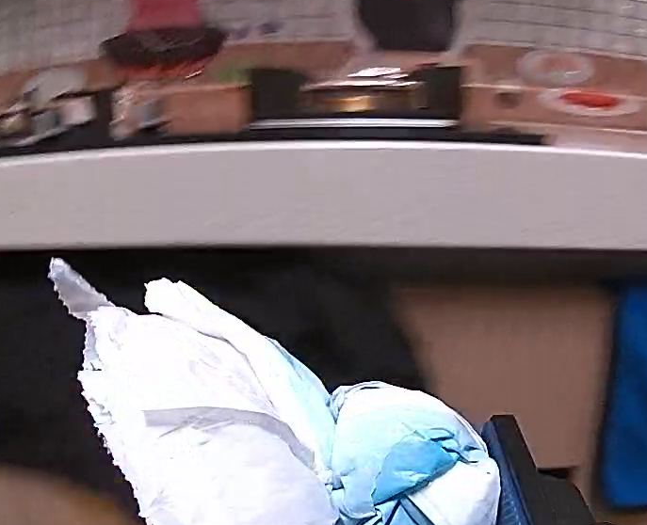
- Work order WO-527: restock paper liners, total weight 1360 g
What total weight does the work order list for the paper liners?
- The work order lists a total weight of 1360 g.
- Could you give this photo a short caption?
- Crumpled white and light-blue bundle below a pale ledge
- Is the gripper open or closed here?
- Can't tell; its jaws aren't clearly visible
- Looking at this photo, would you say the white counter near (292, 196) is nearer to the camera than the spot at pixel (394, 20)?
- yes
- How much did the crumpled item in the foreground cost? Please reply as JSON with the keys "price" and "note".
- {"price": null, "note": "The photo can't show what it cost."}
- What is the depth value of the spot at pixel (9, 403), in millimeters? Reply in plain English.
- 358 millimeters or so.
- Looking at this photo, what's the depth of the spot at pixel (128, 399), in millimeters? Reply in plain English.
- The camera is 73 millimeters from the spot at pixel (128, 399).
